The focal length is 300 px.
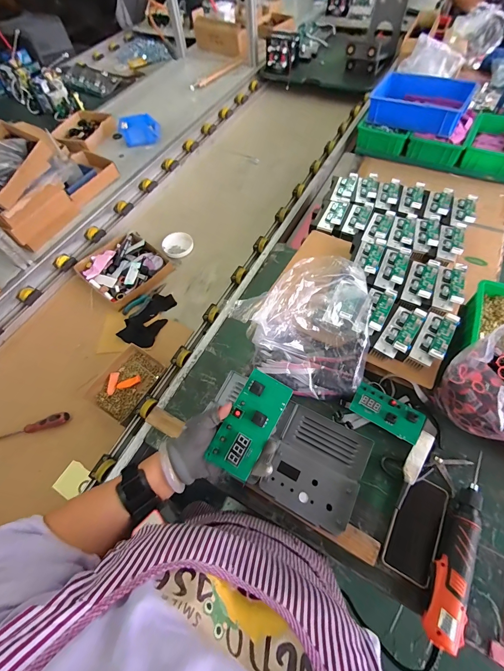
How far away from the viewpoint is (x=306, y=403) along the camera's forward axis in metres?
0.65

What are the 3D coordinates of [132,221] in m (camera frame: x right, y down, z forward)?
(-0.425, -0.405, 1.068)

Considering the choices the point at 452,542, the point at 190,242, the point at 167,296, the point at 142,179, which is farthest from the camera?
the point at 142,179

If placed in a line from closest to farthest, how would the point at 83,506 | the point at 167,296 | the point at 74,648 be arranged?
the point at 74,648 < the point at 83,506 < the point at 167,296

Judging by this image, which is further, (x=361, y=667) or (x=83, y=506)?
(x=83, y=506)

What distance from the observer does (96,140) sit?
122.5 centimetres

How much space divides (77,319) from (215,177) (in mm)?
755

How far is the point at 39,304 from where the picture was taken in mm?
908

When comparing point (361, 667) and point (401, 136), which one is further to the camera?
point (401, 136)

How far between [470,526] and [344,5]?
255.3 centimetres

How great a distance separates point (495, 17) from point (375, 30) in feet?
1.57

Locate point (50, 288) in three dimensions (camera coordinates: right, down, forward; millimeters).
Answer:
(-620, -146, 931)

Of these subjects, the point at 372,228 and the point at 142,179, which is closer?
the point at 372,228

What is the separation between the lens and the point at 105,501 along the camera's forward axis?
1.232ft

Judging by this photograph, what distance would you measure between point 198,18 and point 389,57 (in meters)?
1.03

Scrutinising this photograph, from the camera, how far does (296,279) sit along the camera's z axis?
58.9 cm

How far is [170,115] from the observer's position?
127.3 cm

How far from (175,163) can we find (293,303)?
96.7 cm

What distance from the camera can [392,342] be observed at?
604 millimetres

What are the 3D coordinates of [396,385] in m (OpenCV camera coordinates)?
(0.311, 0.107, 0.649)

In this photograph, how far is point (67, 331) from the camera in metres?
0.88

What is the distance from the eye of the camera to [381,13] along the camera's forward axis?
1376mm

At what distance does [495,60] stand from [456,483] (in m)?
1.78
